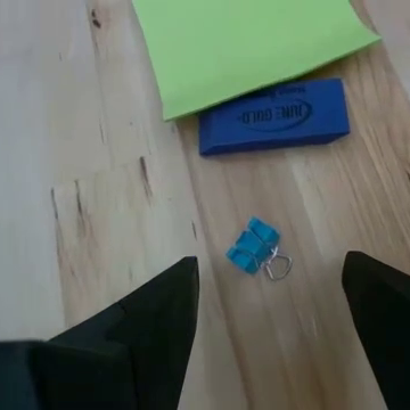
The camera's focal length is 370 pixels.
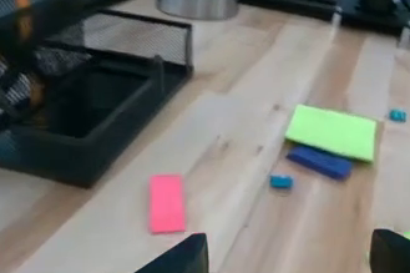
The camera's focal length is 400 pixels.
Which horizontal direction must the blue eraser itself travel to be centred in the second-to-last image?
left
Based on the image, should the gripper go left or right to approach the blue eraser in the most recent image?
right
